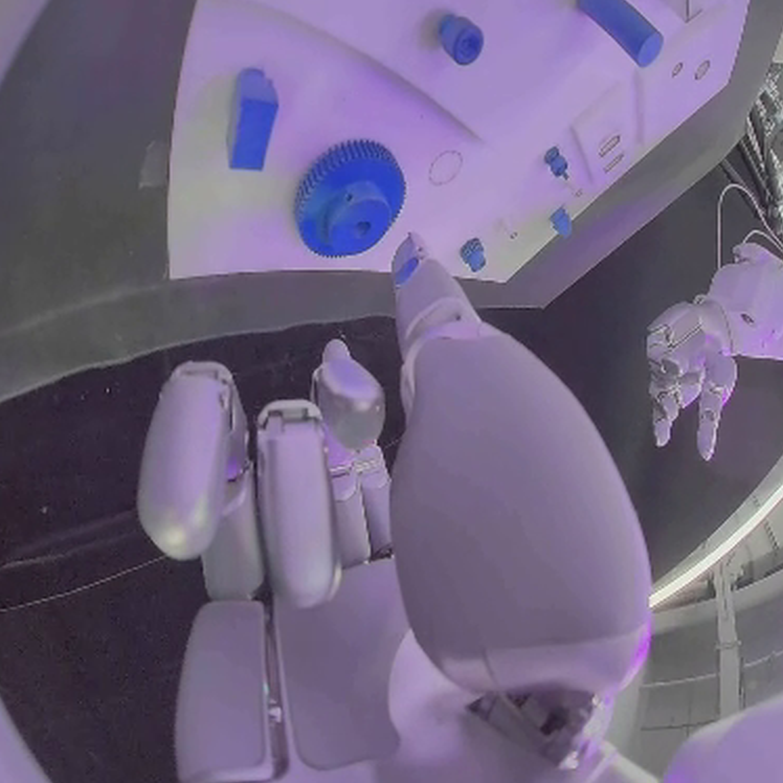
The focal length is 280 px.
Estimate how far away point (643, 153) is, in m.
0.224
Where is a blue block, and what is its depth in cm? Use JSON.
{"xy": [250, 120], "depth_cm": 6.0}
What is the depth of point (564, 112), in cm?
14.4
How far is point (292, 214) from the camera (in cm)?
13.0
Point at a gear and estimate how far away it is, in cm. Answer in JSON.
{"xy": [352, 197], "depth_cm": 11.8}
